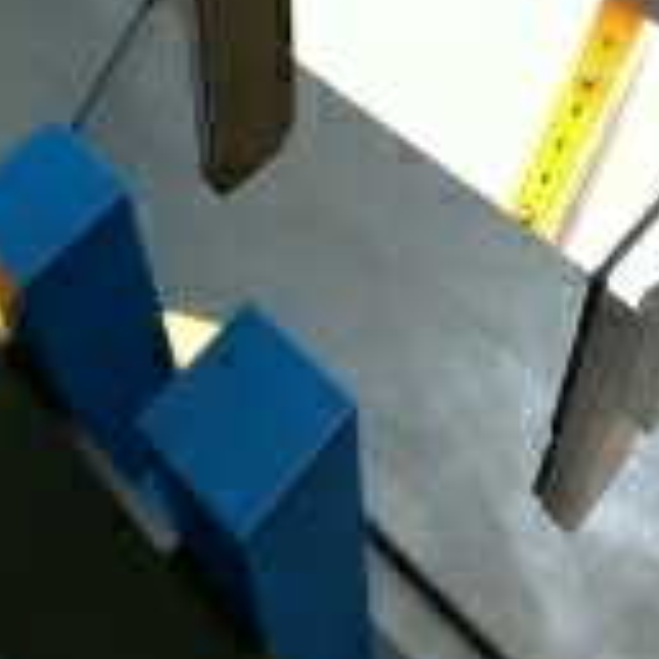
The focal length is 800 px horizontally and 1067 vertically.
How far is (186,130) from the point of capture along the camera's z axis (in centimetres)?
57.1

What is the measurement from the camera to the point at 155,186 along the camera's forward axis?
54.4 cm

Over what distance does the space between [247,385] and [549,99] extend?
50.2 centimetres

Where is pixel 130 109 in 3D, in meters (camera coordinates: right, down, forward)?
(-0.141, -0.116, 0.587)

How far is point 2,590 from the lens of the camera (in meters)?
0.20

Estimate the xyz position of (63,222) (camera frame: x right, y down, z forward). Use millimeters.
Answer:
(-58, -17, 179)

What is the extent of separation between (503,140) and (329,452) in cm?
50.1

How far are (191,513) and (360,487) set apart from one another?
0.116 feet

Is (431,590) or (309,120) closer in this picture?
(431,590)

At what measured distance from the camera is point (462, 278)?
1.606ft

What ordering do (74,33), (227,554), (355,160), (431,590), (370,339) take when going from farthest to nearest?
(74,33), (355,160), (370,339), (431,590), (227,554)

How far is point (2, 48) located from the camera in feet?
1.74

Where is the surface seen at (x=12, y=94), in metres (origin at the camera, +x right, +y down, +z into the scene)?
(-0.204, -0.113, 0.534)

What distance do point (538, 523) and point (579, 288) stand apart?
0.435 ft

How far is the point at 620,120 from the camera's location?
564 millimetres

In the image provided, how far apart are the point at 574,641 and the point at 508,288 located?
175 mm

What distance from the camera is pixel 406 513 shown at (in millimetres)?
404

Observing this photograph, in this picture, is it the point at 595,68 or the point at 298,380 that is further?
the point at 595,68

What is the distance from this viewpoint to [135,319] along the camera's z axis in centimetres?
20.0

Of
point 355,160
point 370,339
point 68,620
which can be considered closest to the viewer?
point 68,620

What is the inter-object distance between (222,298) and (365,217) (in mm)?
101

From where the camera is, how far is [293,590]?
6.19 inches

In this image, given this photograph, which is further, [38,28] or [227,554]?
[38,28]
